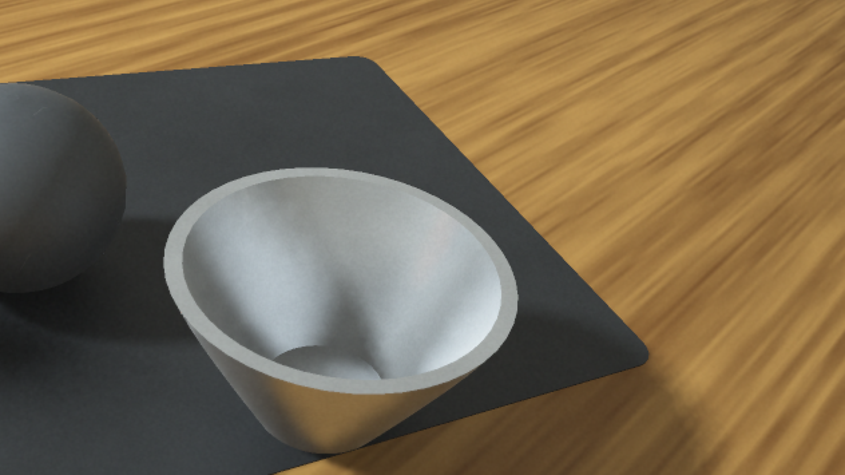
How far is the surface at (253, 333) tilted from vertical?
29°.
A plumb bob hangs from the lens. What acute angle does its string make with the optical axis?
55°.
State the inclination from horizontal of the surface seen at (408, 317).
62°.
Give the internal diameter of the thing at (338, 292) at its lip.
7.7 cm.
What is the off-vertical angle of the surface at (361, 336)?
29°.
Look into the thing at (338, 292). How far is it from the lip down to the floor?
4.2 cm.
